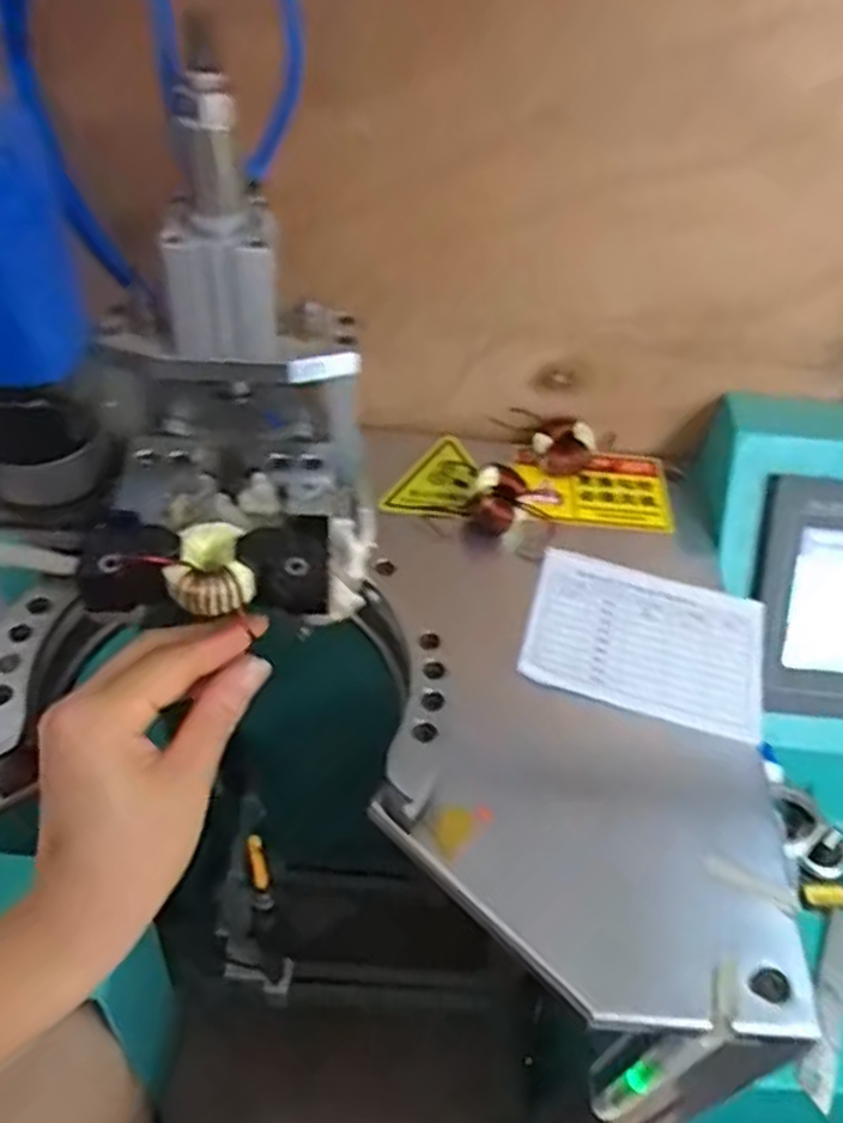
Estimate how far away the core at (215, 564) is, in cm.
35.3
